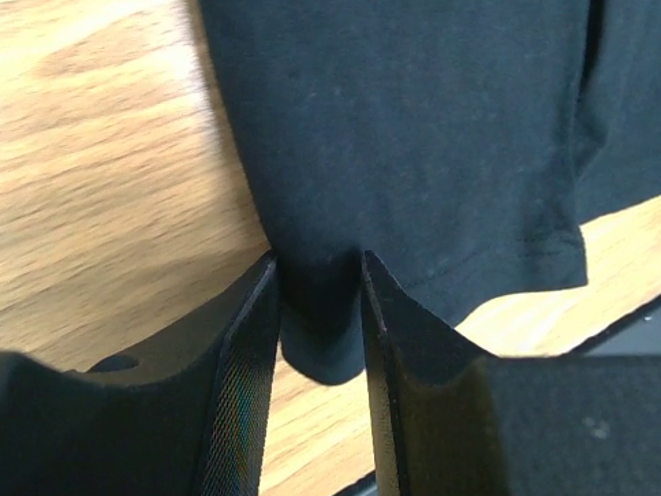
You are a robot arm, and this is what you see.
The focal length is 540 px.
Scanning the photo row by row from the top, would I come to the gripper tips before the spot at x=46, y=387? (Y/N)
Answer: Y.
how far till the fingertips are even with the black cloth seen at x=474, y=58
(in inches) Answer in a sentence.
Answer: Along the gripper's pointing direction, the black cloth seen at x=474, y=58 lies ahead of the fingertips by 1.7 inches.
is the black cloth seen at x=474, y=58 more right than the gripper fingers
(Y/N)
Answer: Y.
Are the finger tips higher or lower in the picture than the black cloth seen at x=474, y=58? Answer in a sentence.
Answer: The finger tips are lower in the picture.
